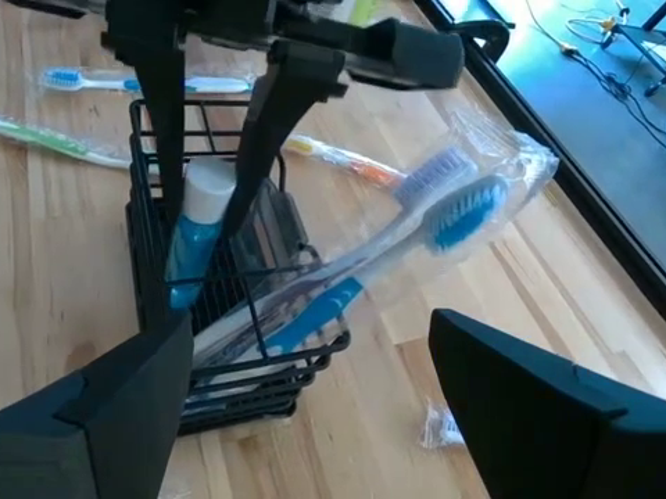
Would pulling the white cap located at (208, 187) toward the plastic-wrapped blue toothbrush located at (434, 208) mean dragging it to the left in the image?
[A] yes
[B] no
B
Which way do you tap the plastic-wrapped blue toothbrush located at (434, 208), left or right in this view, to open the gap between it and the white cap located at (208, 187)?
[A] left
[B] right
B
